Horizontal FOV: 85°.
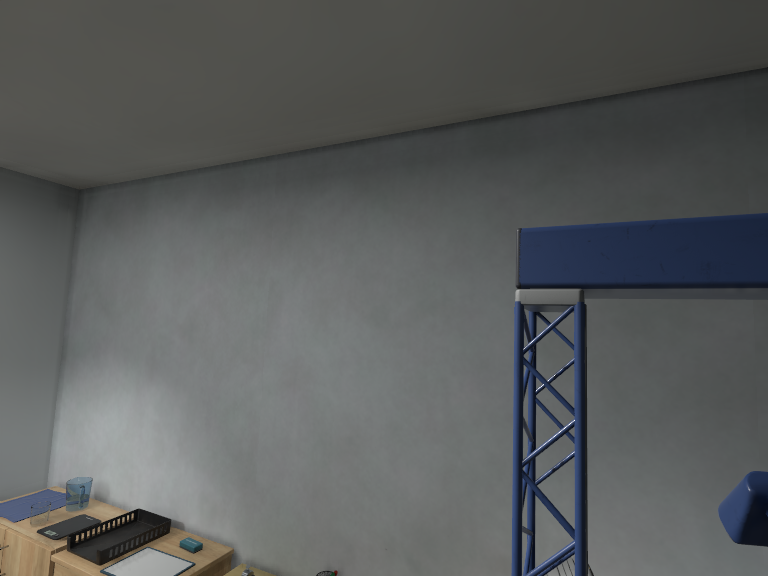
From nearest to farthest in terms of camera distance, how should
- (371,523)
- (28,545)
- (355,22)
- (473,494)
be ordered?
(355,22) < (473,494) < (371,523) < (28,545)

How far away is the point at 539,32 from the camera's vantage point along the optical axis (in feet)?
3.892

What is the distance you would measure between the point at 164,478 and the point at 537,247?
247.6cm

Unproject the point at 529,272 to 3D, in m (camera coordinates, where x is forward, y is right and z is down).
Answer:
(0.400, 0.138, -0.015)

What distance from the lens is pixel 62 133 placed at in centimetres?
197.3

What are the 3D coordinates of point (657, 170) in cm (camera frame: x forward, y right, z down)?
(139.5, 90.4, -38.8)

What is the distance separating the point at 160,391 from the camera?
7.571 ft

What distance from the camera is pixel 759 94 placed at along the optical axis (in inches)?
51.12

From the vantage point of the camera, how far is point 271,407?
1975mm

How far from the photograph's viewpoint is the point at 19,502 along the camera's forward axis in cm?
235.9

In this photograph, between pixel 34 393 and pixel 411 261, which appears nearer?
pixel 411 261

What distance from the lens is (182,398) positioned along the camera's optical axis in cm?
223.0

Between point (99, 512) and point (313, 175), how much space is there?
2.143 meters

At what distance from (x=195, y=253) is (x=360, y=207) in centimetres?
102.8

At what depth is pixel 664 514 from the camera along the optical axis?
4.247 feet

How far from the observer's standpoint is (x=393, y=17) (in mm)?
1151

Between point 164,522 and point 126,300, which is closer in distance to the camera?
point 164,522

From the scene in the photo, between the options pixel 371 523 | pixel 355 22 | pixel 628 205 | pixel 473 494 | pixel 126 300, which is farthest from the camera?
pixel 126 300

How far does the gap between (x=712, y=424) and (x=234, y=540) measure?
6.550 ft

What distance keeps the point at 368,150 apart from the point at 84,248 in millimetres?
2100

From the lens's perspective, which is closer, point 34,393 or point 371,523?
point 371,523

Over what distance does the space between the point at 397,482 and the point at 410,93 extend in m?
1.479

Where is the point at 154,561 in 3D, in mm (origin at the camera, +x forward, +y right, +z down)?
(1834, -997, 1188)
